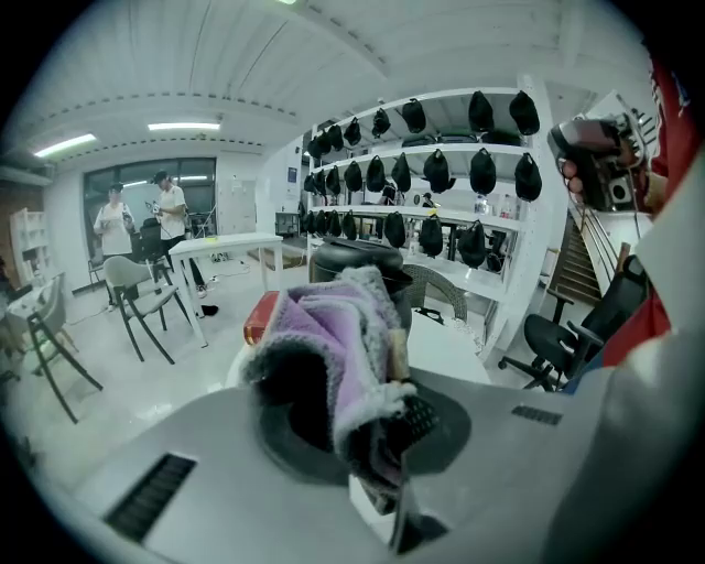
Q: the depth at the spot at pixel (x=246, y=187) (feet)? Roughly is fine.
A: The distance between the lens and the spot at pixel (x=246, y=187) is 11 ft.
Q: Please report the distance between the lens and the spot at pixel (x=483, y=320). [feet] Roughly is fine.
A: From the lens, the spot at pixel (x=483, y=320) is about 4 ft away.
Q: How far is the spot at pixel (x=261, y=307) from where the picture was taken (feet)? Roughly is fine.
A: Judging by eye, the spot at pixel (x=261, y=307) is 1 ft from the camera.
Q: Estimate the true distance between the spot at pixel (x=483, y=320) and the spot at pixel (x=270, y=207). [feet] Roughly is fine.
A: The vector from the spot at pixel (x=483, y=320) to the spot at pixel (x=270, y=207) has a length of 16 ft.
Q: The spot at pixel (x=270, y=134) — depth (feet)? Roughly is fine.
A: The distance from the camera to the spot at pixel (x=270, y=134) is 9 ft.
